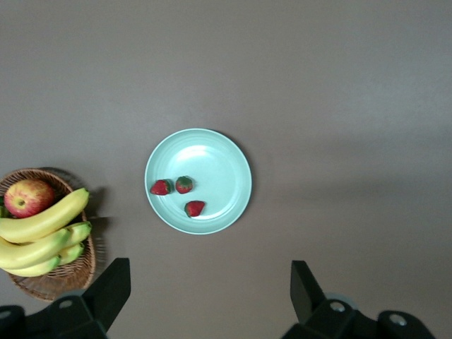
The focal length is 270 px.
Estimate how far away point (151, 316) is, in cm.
58.0
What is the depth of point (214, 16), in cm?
48.1
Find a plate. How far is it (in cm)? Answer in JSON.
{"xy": [212, 159], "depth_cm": 51.7}
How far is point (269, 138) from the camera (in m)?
0.504
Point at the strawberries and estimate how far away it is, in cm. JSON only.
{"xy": [160, 188], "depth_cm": 50.4}
